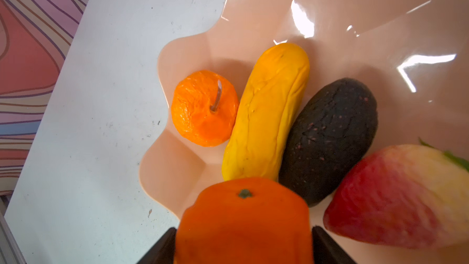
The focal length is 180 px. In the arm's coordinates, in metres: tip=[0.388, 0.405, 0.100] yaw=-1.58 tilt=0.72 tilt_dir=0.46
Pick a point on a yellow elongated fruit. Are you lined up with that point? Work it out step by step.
Yellow elongated fruit: pixel (271, 98)
Going straight down, the gripper lands at: (240, 236)
Offset right in the picture ≈ 0.013 m
Offset up in the picture ≈ 0.080 m
Picture right, in the arm's axes = (cos(yaw), sin(yaw)) = (cos(-1.58), sin(-1.58)) = (-0.009, -1.000)
Picture up, in the arm's axes = (-sin(yaw), cos(yaw)) = (1.000, -0.009)
Move = offset right × picture right + offset up × picture up = 0.013 × (-0.009, -1.000) + 0.080 × (1.000, -0.009) = (0.080, -0.014) m
Target = tip + move = (0.388, 0.405) + (0.080, -0.014) = (0.468, 0.391) m
Distance to move = √(0.080² + (-0.014)²) = 0.081 m
Lined up (within 0.02 m)? 0.081 ≥ 0.02, so no
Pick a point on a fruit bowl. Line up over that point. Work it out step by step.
Fruit bowl: pixel (411, 36)
Going straight down, the gripper lands at: (240, 236)
Offset right in the picture ≈ 0.103 m
Offset up in the picture ≈ 0.112 m
Picture right, in the arm's axes = (cos(yaw), sin(yaw)) = (cos(-1.58), sin(-1.58)) = (-0.009, -1.000)
Picture up, in the arm's axes = (-sin(yaw), cos(yaw)) = (1.000, -0.009)
Move = offset right × picture right + offset up × picture up = 0.103 × (-0.009, -1.000) + 0.112 × (1.000, -0.009) = (0.111, -0.104) m
Target = tip + move = (0.388, 0.405) + (0.111, -0.104) = (0.499, 0.301) m
Distance to move = √(0.111² + (-0.104)²) = 0.152 m
Lined up to begin with (within 0.02 m)? 0.152 ≥ 0.02, so no
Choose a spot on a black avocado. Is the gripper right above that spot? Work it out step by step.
Black avocado: pixel (333, 131)
Going straight down, the gripper lands at: (240, 236)
Offset right in the picture ≈ 0.052 m
Offset up in the picture ≈ 0.053 m
Picture right, in the arm's axes = (cos(yaw), sin(yaw)) = (cos(-1.58), sin(-1.58)) = (-0.009, -1.000)
Picture up, in the arm's axes = (-sin(yaw), cos(yaw)) = (1.000, -0.009)
Move = offset right × picture right + offset up × picture up = 0.052 × (-0.009, -1.000) + 0.053 × (1.000, -0.009) = (0.053, -0.052) m
Target = tip + move = (0.388, 0.405) + (0.053, -0.052) = (0.441, 0.353) m
Distance to move = √(0.053² + (-0.052)²) = 0.074 m
Lined up (within 0.02 m)? 0.074 ≥ 0.02, so no
